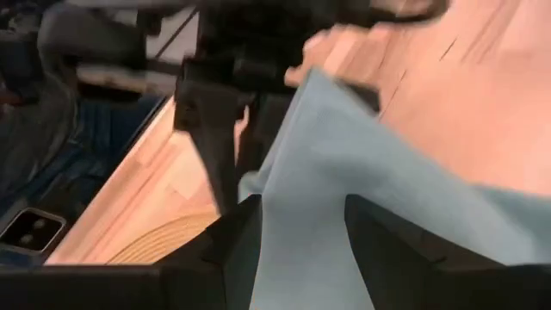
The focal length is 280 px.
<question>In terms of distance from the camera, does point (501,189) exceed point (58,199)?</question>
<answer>No</answer>
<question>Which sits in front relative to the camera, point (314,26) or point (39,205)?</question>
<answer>Point (314,26)</answer>
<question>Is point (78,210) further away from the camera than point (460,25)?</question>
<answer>Yes</answer>
